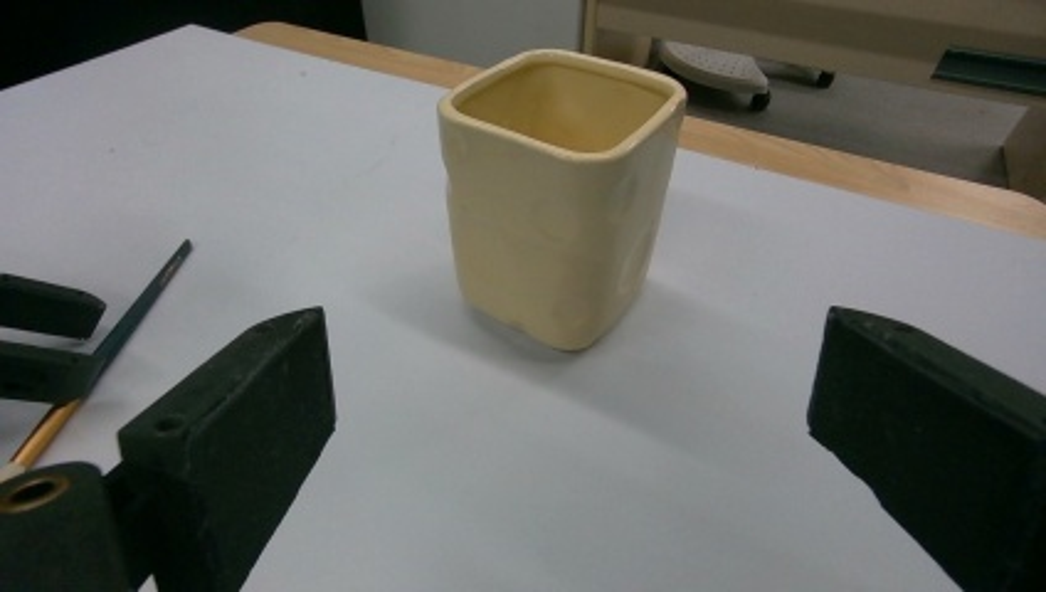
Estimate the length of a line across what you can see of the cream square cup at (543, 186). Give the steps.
Physical span ≈ 12.9 cm
Edges: (511, 326), (574, 52)
Span in pixels = √((574 - 511)² + (326 - 52)²) = 281 px
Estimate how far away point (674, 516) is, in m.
0.20
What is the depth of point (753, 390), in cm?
24.3
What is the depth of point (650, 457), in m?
0.22
